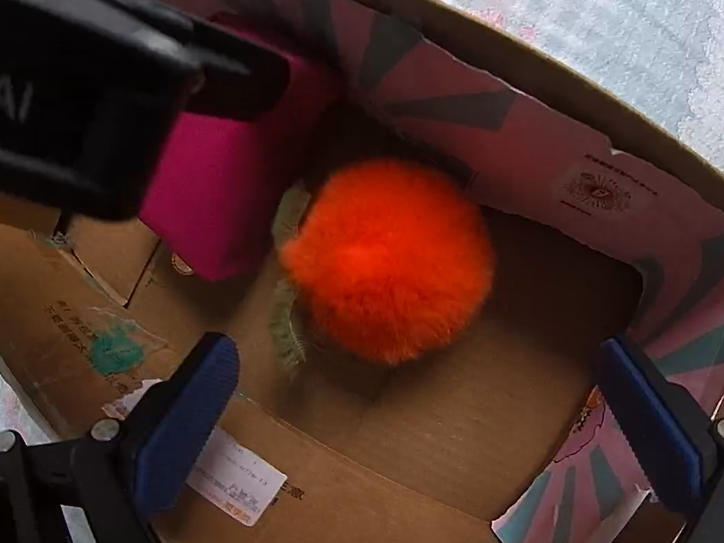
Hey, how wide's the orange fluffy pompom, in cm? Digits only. 6.8
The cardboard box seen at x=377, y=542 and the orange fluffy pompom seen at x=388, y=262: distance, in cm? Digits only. 10.5
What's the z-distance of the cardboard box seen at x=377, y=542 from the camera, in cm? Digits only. 12.1
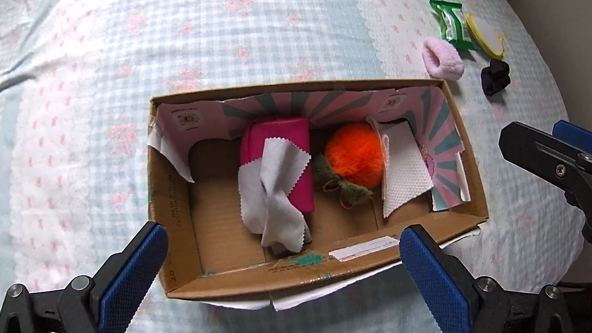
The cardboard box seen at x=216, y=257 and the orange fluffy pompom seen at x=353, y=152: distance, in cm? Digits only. 18.8
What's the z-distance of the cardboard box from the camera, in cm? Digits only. 28.2
